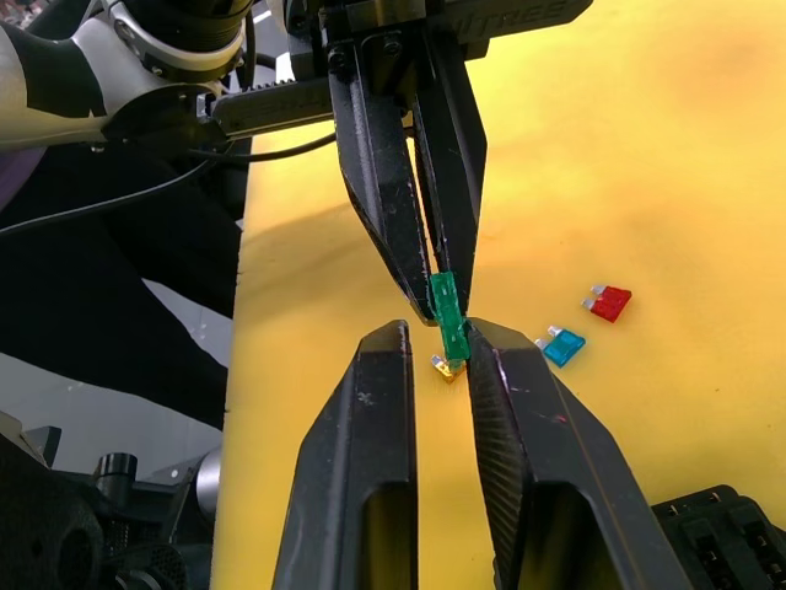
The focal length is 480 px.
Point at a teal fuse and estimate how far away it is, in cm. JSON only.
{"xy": [566, 343], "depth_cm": 23.1}
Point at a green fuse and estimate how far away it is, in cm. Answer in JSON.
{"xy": [443, 283], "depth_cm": 9.5}
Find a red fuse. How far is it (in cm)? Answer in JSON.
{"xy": [612, 300], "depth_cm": 23.3}
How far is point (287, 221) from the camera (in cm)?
37.6
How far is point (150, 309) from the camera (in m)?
0.74
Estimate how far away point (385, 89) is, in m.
0.11
